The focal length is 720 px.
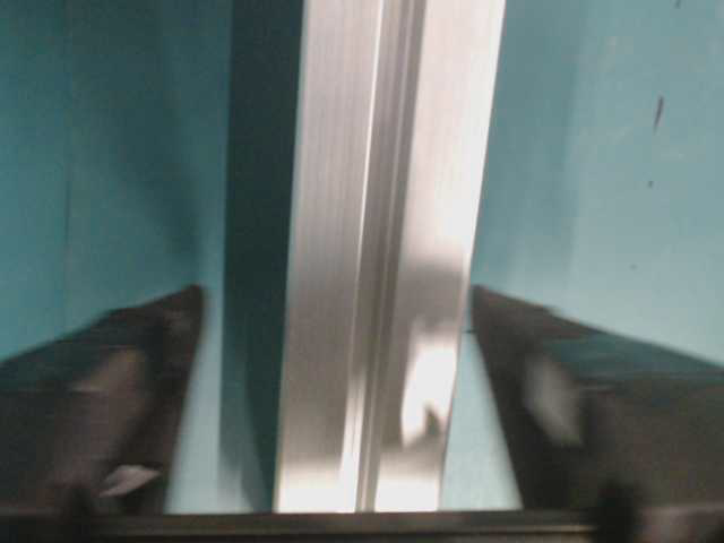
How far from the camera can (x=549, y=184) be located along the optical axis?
16.5 cm

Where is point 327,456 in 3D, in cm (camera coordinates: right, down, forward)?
(-0.3, 3.0, 11.4)

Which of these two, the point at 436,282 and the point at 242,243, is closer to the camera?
the point at 436,282

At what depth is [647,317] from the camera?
0.17 m

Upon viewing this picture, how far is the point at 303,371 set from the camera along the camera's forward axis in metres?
0.11

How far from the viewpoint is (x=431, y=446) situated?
11.6 cm

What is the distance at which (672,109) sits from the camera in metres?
0.16

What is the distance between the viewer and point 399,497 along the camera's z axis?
11.8 cm

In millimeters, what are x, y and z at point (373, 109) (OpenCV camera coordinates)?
(4, -22, 103)

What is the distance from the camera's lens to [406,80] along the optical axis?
0.10 meters

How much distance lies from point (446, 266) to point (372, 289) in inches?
0.46

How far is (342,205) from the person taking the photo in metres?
0.10

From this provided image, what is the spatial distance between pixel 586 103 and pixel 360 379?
0.09 m

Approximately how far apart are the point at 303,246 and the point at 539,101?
0.265ft

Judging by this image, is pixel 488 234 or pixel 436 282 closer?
pixel 436 282

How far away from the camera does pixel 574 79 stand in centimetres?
15.9

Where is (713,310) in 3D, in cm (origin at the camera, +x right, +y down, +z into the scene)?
(8.7, 1.0, 17.0)

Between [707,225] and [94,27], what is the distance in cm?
14.8

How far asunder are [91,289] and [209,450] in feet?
0.17

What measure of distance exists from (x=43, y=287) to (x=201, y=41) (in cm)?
7.2

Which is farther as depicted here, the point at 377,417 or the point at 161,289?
the point at 161,289
